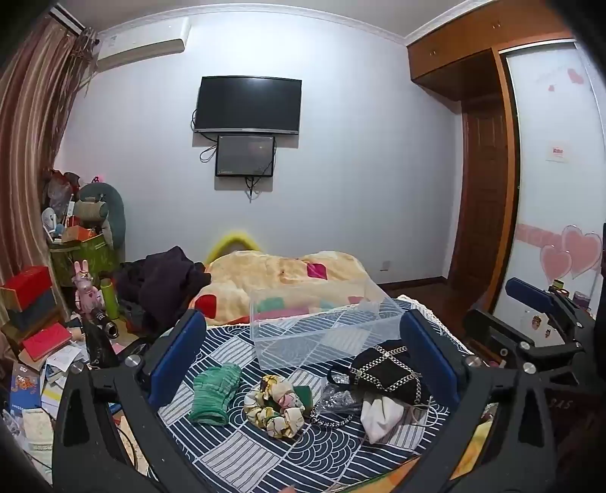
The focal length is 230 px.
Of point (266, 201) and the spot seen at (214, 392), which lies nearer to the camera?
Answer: The spot seen at (214, 392)
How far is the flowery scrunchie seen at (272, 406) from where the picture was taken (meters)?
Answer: 0.24 m
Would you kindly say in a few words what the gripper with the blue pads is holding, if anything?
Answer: Nothing, it's empty
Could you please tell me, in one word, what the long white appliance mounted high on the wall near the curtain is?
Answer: Airconditioner
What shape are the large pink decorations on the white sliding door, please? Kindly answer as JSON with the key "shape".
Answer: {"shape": "heart"}
